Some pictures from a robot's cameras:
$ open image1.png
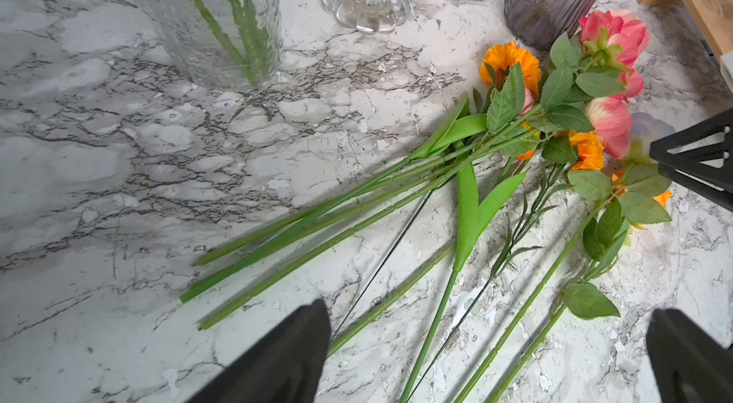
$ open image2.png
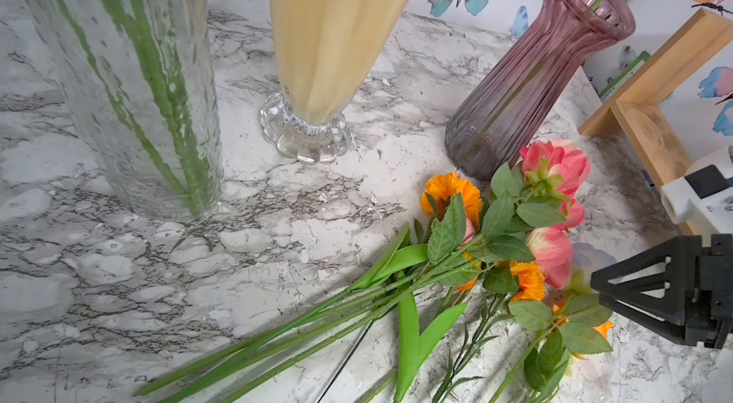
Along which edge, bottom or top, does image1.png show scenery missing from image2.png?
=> bottom
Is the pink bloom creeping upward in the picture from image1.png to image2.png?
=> no
